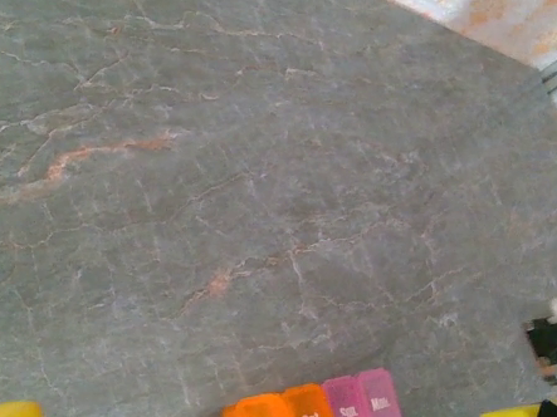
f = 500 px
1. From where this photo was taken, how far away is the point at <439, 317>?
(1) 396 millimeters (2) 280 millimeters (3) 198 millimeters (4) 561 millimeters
(1) 396 millimeters
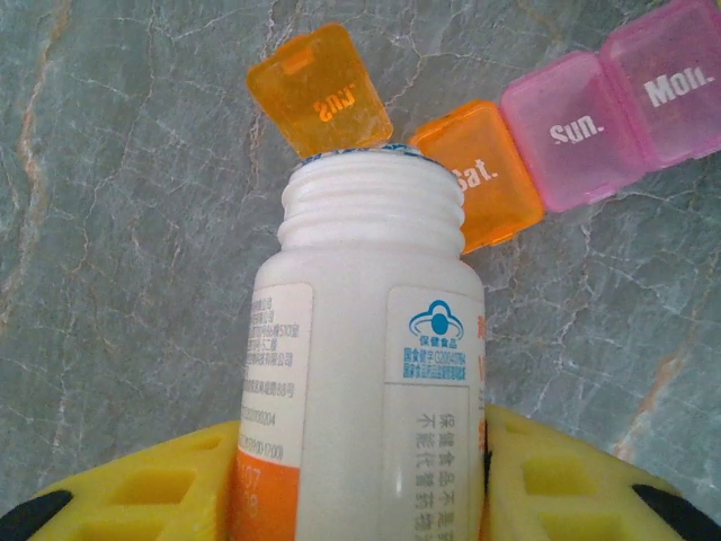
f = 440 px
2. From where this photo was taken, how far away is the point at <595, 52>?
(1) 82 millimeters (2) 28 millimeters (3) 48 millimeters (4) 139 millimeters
(4) 139 millimeters
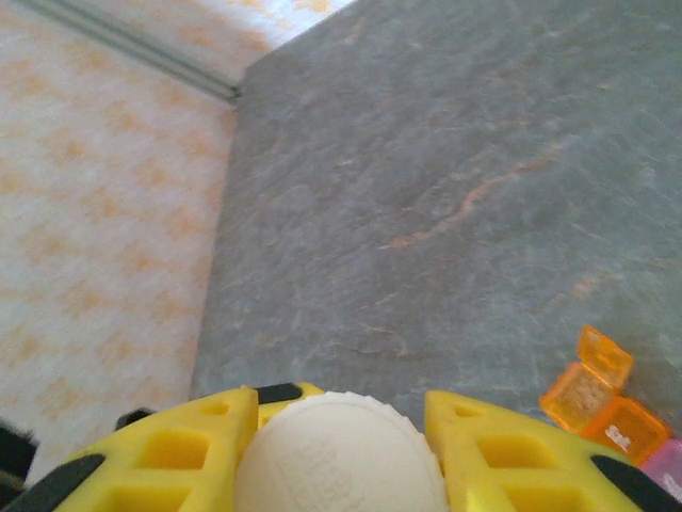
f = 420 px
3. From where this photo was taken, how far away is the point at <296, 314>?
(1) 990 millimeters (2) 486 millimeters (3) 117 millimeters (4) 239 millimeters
(2) 486 millimeters
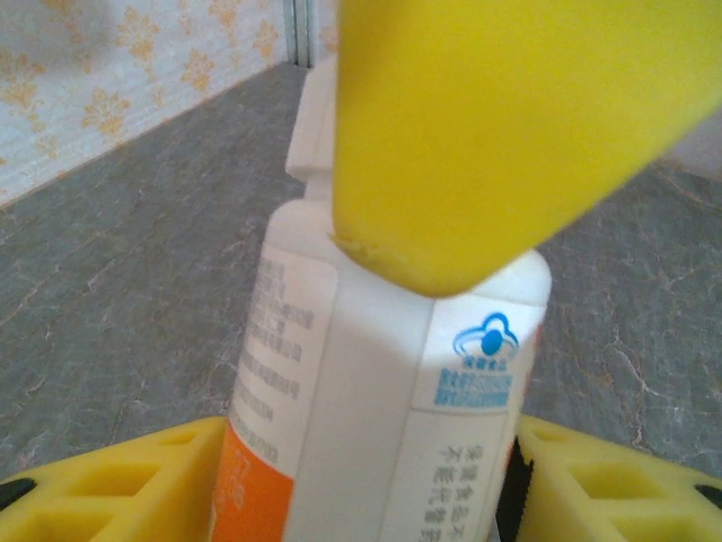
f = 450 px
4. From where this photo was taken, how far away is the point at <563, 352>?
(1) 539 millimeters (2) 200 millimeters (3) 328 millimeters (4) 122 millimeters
(3) 328 millimeters
